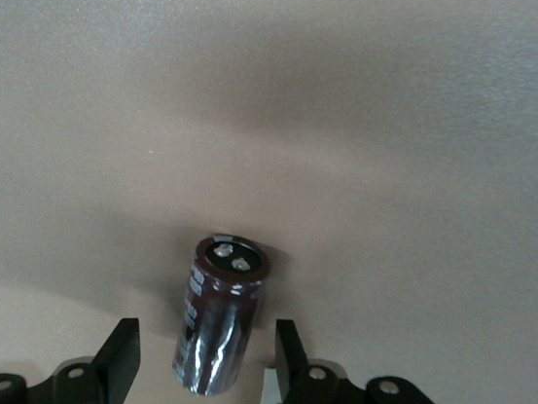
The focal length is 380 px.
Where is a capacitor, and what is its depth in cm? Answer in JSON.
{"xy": [230, 271], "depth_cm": 13.4}
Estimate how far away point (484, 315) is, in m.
0.16
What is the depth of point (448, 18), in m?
0.11
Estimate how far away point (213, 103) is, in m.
0.13
